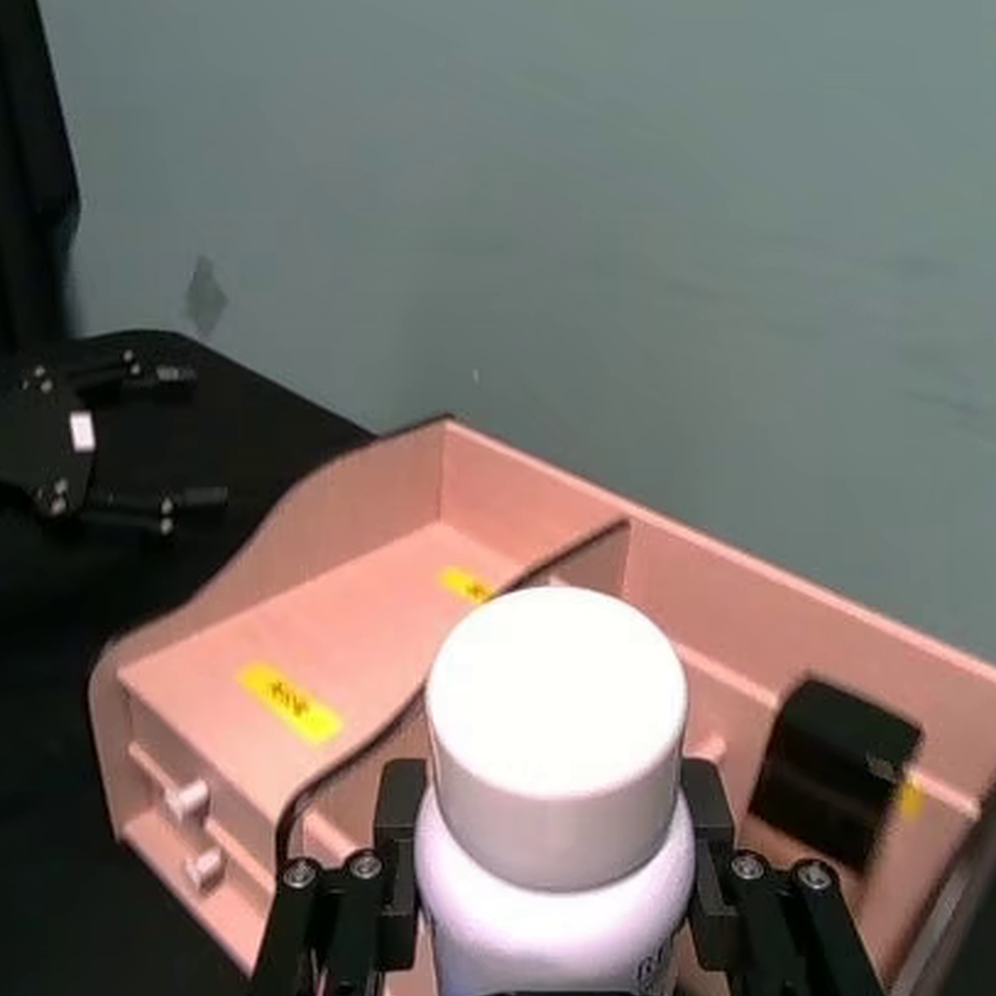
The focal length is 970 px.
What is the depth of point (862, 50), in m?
0.430
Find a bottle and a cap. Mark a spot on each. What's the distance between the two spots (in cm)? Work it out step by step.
Bottle: at (551, 840), depth ≈ 11.7 cm
Cap: at (556, 683), depth ≈ 12.4 cm
Offset across the image ≈ 1.8 cm
Depth offset = 12.4 - 11.7 = 0.7 cm
Distance = √(offset across the image² + depth offset²) = √(1.8² + 0.7²) = 1.9 cm
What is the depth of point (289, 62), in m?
0.693
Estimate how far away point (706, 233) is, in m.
0.512
